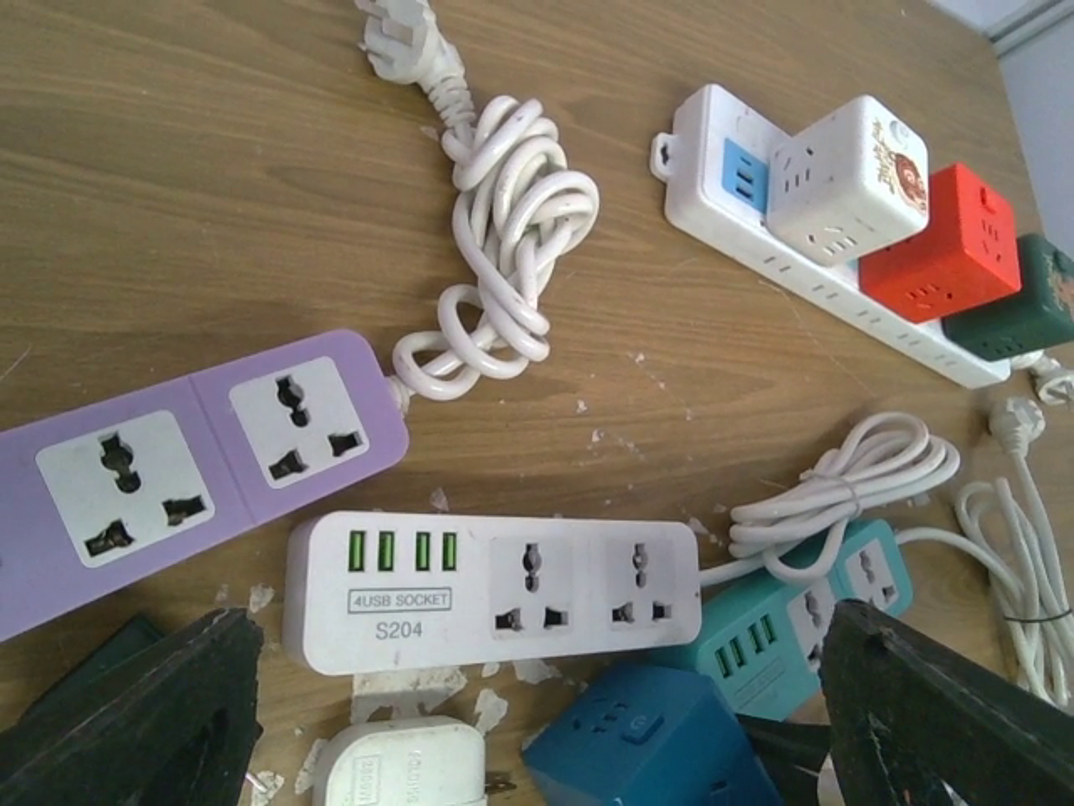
- I'm curious how wide the white cube at (848, 180) is. In inches, please. No need to be exact. Say it as you would aloud.
- three inches
- Tell me how far into the scene the white two-pin plug adapter at (405, 763) sits, measured from the camera. In inches, please. No need to be exact. Say it as you would aloud.
- eight inches
